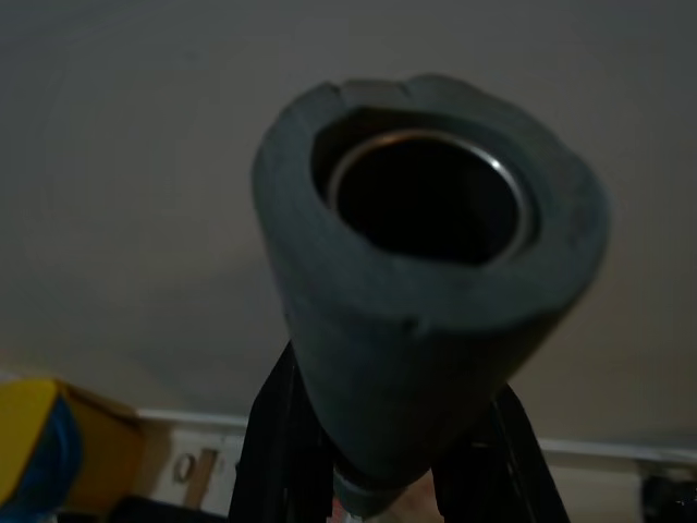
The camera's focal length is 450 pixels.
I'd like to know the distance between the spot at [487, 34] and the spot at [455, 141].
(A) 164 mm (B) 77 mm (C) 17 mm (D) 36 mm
(A)
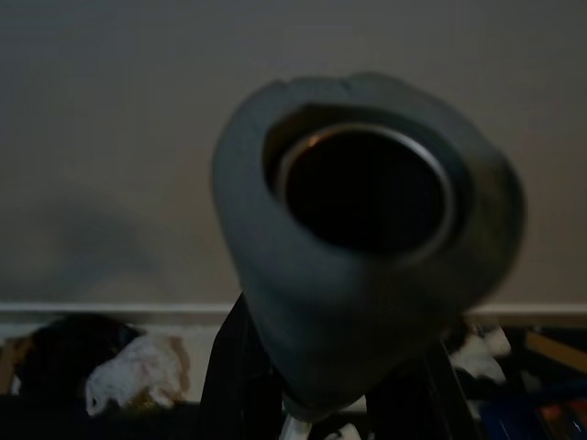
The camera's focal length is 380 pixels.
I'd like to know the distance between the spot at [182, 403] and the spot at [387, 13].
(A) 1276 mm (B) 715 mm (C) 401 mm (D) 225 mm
(B)
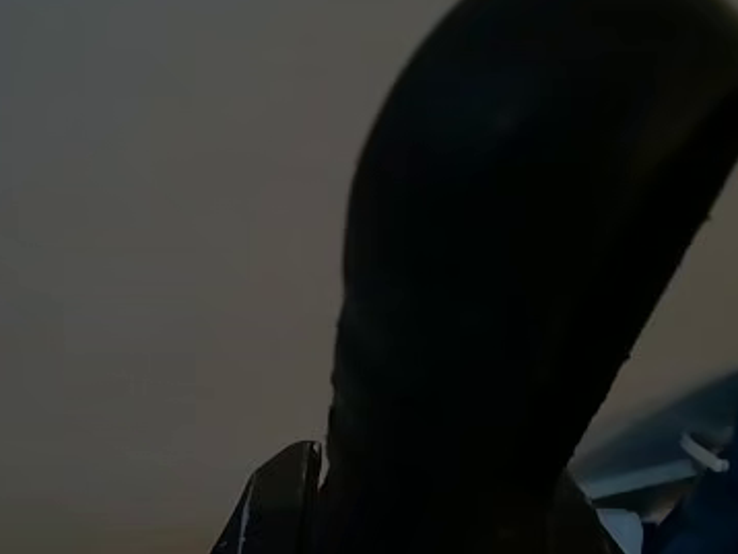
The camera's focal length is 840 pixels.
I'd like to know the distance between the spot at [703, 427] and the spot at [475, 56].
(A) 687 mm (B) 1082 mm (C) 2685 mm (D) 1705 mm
(A)
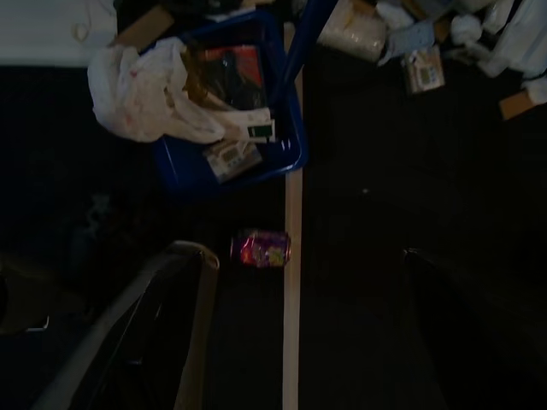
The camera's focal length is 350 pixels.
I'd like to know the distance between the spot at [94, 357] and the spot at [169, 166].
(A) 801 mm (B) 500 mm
(B)
